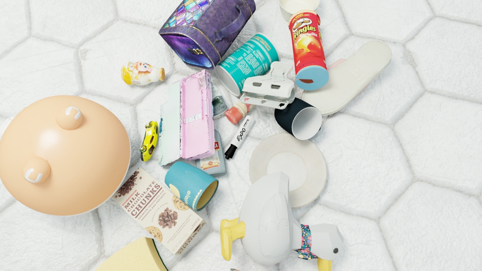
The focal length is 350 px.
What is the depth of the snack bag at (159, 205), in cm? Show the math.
Opposite edges: (124, 183), (195, 244)
Actual size ≈ 21.5 cm
Apparent size = sqrt((195 - 124)^2 + (244 - 183)^2) = 94 px
Distance = focal length * actual size / apparent size = 350 * 21.5 / 94 = 80.1 cm
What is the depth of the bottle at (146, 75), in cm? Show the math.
Opposite edges: (121, 73), (165, 73)
Actual size ≈ 11.6 cm
Apparent size = 165 - 121 = 44 px
Distance = focal length * actual size / apparent size = 350 * 11.6 / 44 = 92.3 cm
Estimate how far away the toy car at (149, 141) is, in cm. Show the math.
Opposite edges: (154, 121), (144, 161)
Actual size ≈ 10.5 cm
Apparent size = sqrt((154 - 144)^2 + (161 - 121)^2) = 41 px
Distance = focal length * actual size / apparent size = 350 * 10.5 / 41 = 89.6 cm
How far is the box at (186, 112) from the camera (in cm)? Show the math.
Opposite edges: (192, 74), (194, 160)
Actual size ≈ 21.5 cm
Apparent size = sqrt((194 - 192)^2 + (160 - 74)^2) = 86 px
Distance = focal length * actual size / apparent size = 350 * 21.5 / 86 = 87.5 cm
